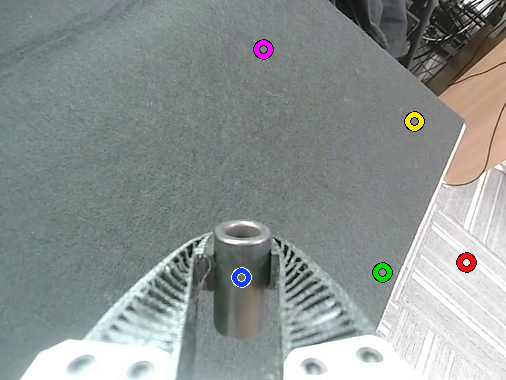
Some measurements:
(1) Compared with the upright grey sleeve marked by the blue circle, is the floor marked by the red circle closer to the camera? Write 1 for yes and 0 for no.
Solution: 0
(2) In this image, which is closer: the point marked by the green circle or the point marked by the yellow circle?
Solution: The point marked by the green circle.
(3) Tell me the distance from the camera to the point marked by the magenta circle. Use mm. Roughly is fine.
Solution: 334 mm.
